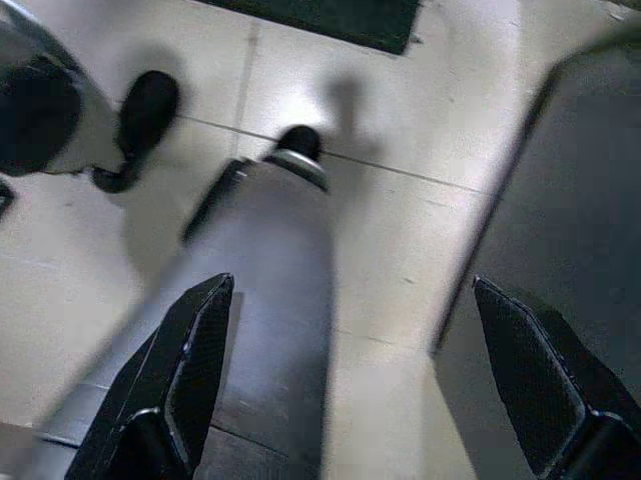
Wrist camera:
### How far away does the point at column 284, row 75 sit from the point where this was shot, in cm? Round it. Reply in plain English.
The range from the camera to the point at column 284, row 75 is 58 cm.

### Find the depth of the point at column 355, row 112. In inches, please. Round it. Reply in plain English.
Along the camera's viewing axis, the point at column 355, row 112 is 24 in out.

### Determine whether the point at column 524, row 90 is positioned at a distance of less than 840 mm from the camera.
Yes.

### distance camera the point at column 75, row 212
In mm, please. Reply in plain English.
From where the picture was taken, the point at column 75, row 212 is about 630 mm away.

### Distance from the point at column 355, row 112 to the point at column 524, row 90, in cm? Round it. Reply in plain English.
The vector from the point at column 524, row 90 to the point at column 355, row 112 has a length of 25 cm.

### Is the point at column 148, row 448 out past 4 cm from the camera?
Yes.

